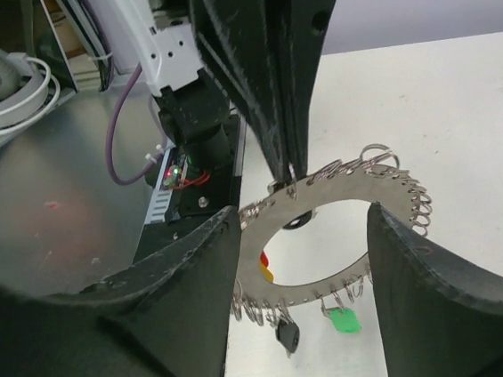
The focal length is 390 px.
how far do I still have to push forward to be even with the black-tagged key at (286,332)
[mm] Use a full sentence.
The fingertips would draw even with the black-tagged key at (286,332) after a forward move of 25 mm.
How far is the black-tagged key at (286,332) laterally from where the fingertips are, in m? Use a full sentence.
The arm's lateral step to align the jaws with the black-tagged key at (286,332) is 0.018 m left.
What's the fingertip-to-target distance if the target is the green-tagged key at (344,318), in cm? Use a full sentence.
Measured at the fingertips, my distance to the green-tagged key at (344,318) is 26.1 cm.
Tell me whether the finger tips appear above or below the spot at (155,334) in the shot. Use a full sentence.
In the shot, the finger tips are above the spot at (155,334).
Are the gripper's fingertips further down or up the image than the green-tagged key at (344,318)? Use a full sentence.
In the image, the gripper's fingertips appear further up.
